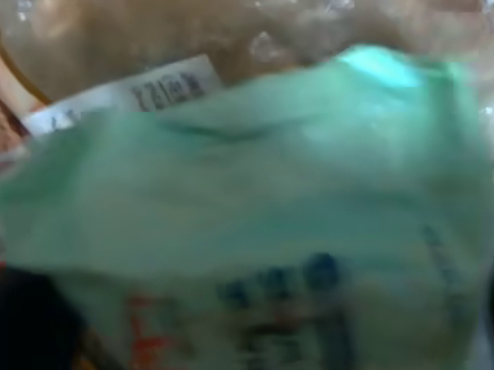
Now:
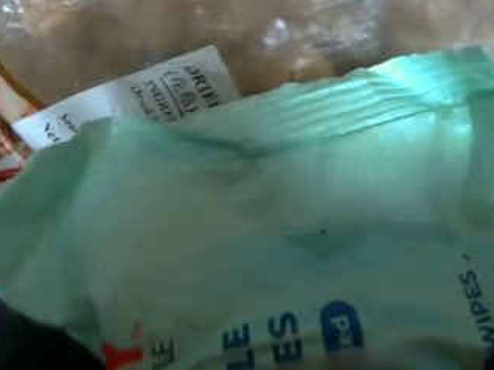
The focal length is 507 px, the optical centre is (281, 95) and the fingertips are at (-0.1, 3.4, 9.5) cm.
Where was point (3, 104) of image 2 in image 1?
[14, 101]
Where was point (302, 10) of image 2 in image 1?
[286, 27]
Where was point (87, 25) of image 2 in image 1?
[93, 33]
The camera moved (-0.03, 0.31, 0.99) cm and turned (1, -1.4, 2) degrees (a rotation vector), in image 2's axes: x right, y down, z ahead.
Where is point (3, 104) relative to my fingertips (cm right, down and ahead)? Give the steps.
In image 1: (14, 101)
Lens distortion: small
Without the rotation = (14, 101) rotated by (-1, 1.4, -2) degrees = (30, 119)
Parallax in x = 30 - 3 = 27 px
Pixels from centre = 30 - 281 = -251 px
Depth = (focal length · move right - pixels from centre · move ahead) / parallax = (507 · (-0.03) - (-251) · 0.99) / 27 = (-15.21 - (-248.49)) / 27 = 233.28 / 27 = 8.6 cm
Right of the camera = (x - centre x) · depth / focal length = (3 - 281) · 8.6 / 507 = -4.7 cm
Down from the camera = (y - centre y) · depth / focal length = (104 - 95) · 8.6 / 507 = 0.2 cm
Offset = (right, down, depth) - fingertips = (-4.7, 0.2, 8.6) - (-0.1, 3.4, 9.5) = (-4.6, -3.2, -0.9) cm
Would closing now pinch that exact spot? no
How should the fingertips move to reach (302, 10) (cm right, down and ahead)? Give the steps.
In image 1: (286, 27)
Lens distortion: small
Without the rotation = (286, 27) rotated by (-1, 1.4, -2) degrees = (296, 36)
Parallax in y = 36 - 10 = 26 px
Pixels from centre = 36 - 95 = -59 px
Depth = (focal length · move down - pixels from centre · move ahead) / parallax = (507 · 0.31 - (-59) · 0.99) / 26 = (157.17 - (-58.41)) / 26 = 215.58 / 26 = 8.3 cm
Right of the camera = (x - centre x) · depth / focal length = (302 - 281) · 8.3 / 507 = 0.3 cm
Down from the camera = (y - centre y) · depth / focal length = (10 - 95) · 8.3 / 507 = -1.4 cm
Offset = (right, down, depth) - fingertips = (0.3, -1.4, 8.3) - (-0.1, 3.4, 9.5) = (0.4, -4.8, -1.2) cm
Would closing now pinch that exact spot? no
